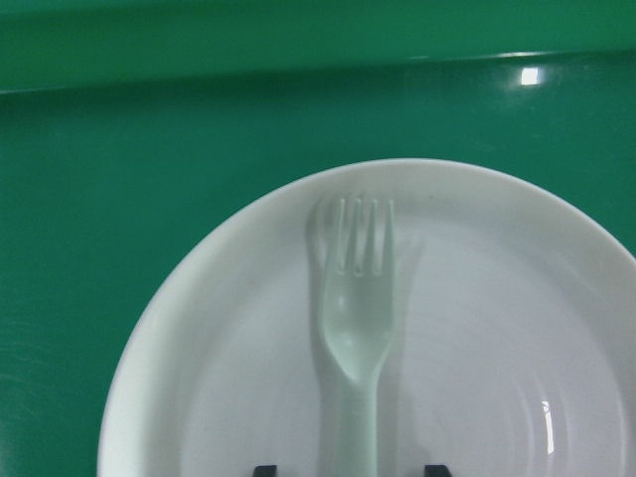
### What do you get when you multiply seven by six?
Seven times six is forty-two.

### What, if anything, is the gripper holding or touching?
Nothing

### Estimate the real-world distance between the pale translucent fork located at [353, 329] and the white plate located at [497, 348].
Roughly 4.9 cm

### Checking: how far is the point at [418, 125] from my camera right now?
Roughly 16.4 cm

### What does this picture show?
A pale fork lies on a round white plate on a green surface, with two dark gripper tips at the bottom edge.

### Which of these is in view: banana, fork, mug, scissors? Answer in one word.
Fork

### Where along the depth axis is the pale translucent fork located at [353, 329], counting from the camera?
Roughly 15.2 cm

